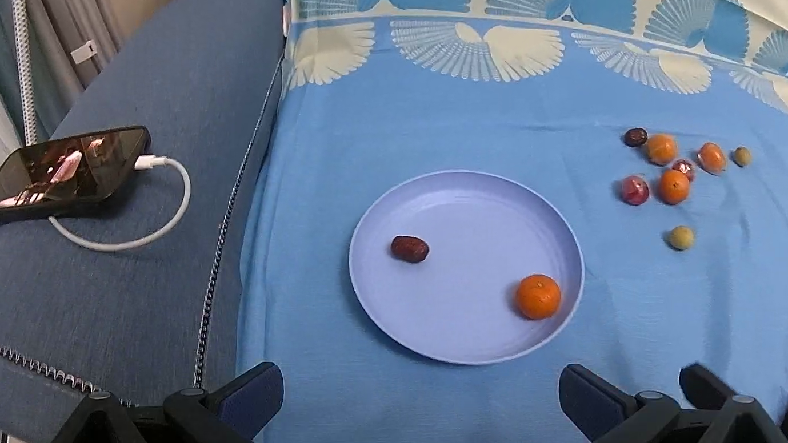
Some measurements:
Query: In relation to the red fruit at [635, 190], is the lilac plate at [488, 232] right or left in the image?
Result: left
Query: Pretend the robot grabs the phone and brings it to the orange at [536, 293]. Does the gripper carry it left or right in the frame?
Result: right
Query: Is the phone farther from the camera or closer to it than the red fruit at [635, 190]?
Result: closer
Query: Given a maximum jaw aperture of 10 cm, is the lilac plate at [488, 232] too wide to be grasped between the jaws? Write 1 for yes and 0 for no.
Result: 1
